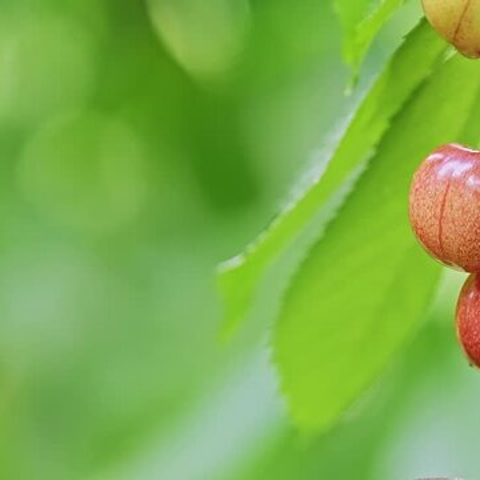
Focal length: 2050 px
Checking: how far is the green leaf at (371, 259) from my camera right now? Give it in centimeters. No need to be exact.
roughly 40 cm
